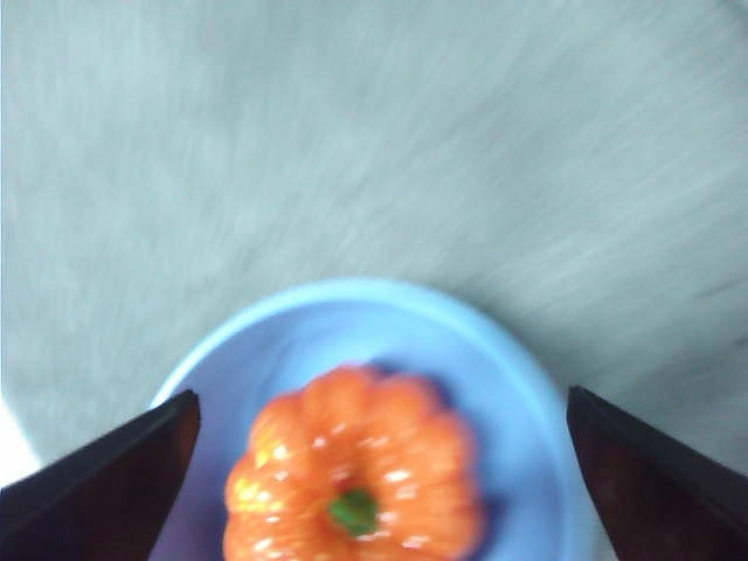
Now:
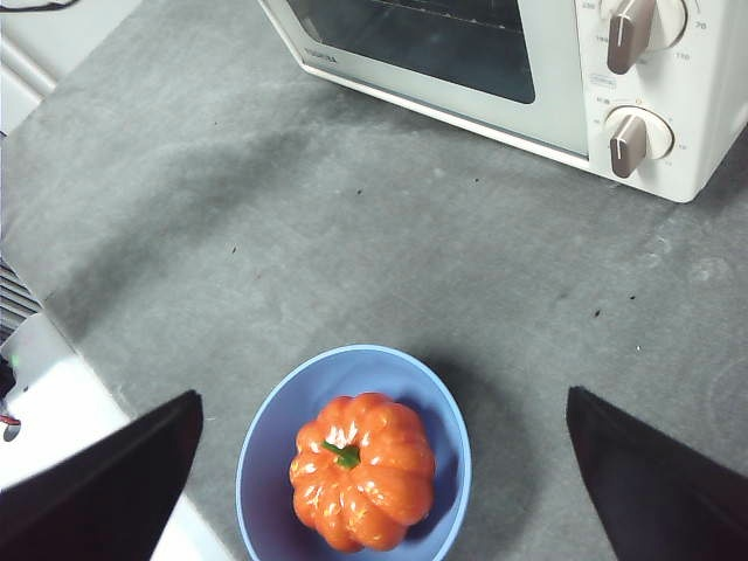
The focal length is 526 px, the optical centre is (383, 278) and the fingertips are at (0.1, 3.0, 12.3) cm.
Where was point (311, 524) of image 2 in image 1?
out of view
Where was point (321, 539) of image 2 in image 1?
out of view
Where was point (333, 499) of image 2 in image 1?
out of view
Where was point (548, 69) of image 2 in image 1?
out of view
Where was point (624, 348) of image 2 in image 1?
out of view
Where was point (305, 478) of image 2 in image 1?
[262, 522]
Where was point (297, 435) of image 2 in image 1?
[250, 432]
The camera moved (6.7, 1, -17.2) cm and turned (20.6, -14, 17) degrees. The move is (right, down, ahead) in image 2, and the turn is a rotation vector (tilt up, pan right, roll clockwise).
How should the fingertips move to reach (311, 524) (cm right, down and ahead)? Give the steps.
Match in image 1: out of view, so can't triangulate
Depth by eye ≈ 28.1 cm
Right of the camera = (x − centre x) × depth ÷ focal length = (311 − 383) × 28.1 ÷ 526 = -3.8 cm
Down from the camera = (y − centre y) × depth ÷ focal length = (524 − 278) × 28.1 ÷ 526 = 13.1 cm
From the fingertips = (right, down, depth) − fingertips = (-3.8, 13.1, 28.1) − (0.1, 3.0, 12.3) = (-3.9, 10.1, 15.8) cm
If I closed now, would that point be between the fingertips? no
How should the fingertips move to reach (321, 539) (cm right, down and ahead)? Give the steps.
Match in image 1: out of view, so can't triangulate
Depth by eye ≈ 31.0 cm
Right of the camera = (x − centre x) × depth ÷ focal length = (321 − 383) × 31.0 ÷ 526 = -3.7 cm
Down from the camera = (y − centre y) × depth ÷ focal length = (539 − 278) × 31.0 ÷ 526 = 15.4 cm
From the fingertips = (right, down, depth) − fingertips = (-3.7, 15.4, 31.0) − (0.1, 3.0, 12.3) = (-3.8, 12.4, 18.7) cm
If I closed now, would that point be between the fingertips? no
